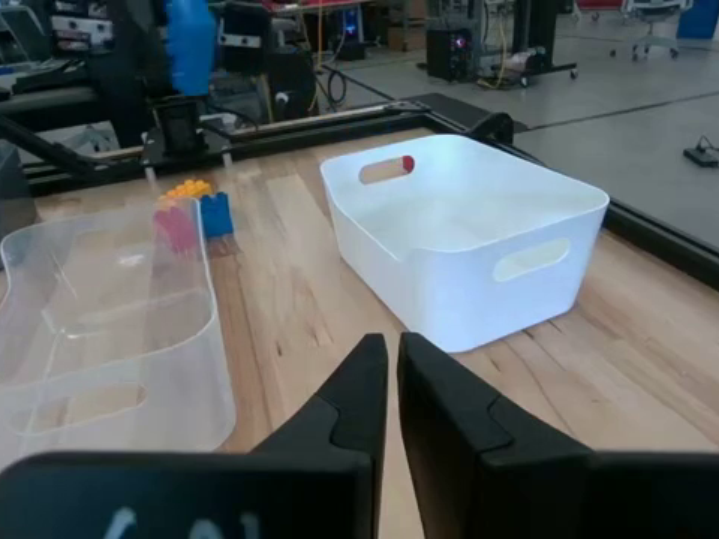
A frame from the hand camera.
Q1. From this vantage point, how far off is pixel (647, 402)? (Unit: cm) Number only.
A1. 27.7

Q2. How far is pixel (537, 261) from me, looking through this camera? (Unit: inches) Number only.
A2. 12.3

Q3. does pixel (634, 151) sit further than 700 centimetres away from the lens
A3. no

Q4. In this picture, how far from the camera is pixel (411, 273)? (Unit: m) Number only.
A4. 0.300

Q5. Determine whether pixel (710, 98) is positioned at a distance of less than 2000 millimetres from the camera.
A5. no

